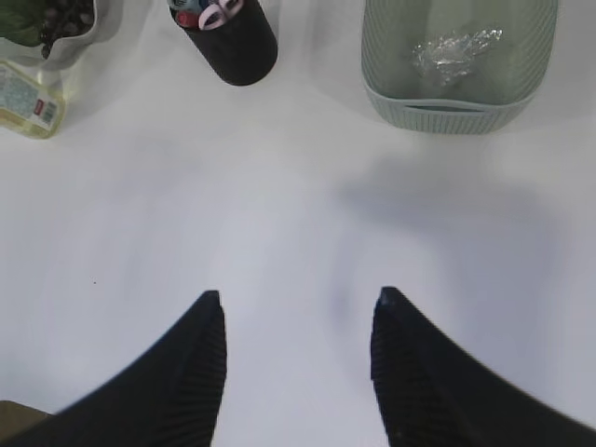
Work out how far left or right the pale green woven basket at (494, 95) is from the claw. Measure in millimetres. 201 right
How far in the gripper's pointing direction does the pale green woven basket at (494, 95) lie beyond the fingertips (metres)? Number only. 0.351
